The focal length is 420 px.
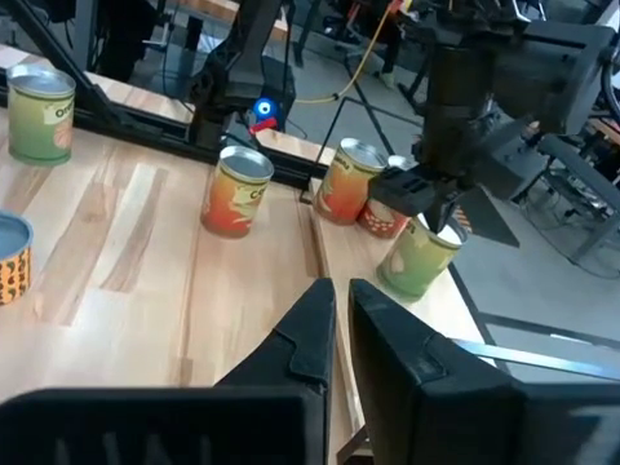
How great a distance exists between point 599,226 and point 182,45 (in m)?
2.953

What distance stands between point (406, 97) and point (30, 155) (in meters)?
4.043

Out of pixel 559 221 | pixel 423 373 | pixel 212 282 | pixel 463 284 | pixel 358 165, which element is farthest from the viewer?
pixel 559 221

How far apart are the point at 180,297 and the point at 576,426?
1.439ft

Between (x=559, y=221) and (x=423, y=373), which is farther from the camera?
(x=559, y=221)

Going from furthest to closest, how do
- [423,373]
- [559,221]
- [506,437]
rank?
[559,221], [423,373], [506,437]

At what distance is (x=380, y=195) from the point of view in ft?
1.271

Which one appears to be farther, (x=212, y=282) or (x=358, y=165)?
(x=358, y=165)

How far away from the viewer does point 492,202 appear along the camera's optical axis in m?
3.172

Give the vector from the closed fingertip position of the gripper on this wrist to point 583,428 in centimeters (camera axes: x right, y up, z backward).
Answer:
(1.2, 0.1, 7.4)

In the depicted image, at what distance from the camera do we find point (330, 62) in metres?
4.361

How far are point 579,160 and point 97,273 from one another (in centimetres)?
330.0

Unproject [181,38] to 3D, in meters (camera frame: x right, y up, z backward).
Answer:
(-0.806, 1.220, -2.641)

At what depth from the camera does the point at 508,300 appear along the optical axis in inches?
86.59

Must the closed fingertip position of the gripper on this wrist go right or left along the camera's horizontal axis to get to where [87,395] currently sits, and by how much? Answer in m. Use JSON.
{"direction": "left", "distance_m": 0.029}

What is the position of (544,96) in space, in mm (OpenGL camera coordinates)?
(178, 103, -318)

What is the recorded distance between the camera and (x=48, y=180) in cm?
49.7

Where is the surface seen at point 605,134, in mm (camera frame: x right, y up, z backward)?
(2076, 687, -2942)

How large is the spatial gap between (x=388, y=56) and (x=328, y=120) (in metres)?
1.377

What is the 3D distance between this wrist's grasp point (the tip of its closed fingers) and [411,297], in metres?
0.429

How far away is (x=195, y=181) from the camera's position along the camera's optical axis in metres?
0.608

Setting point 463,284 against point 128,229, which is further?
point 463,284

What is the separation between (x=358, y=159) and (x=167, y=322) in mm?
292

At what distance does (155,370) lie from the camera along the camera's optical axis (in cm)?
37.2

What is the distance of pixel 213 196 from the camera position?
0.516 m

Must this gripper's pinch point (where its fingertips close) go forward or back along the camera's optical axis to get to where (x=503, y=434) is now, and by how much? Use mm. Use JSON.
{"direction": "back", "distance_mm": 71}

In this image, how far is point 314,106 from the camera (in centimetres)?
333.3
